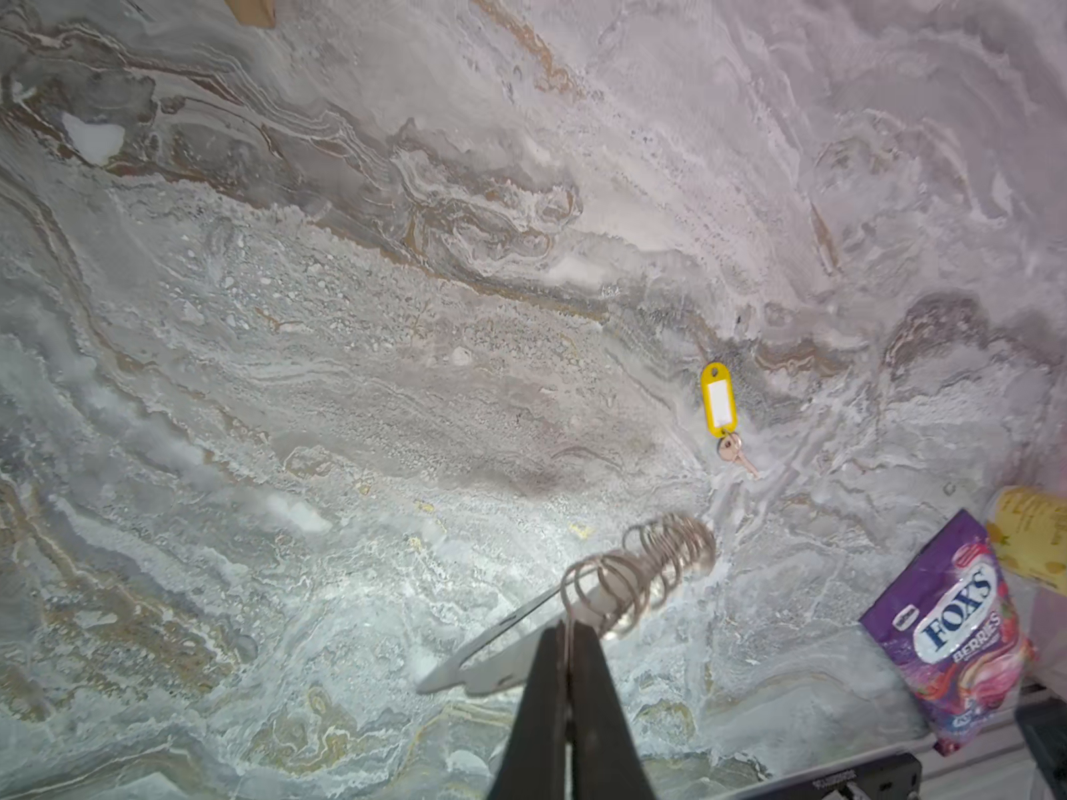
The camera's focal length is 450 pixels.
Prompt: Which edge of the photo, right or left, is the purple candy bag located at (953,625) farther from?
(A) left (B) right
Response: (A) left

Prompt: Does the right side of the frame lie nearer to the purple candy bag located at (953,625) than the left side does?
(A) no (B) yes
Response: (B) yes

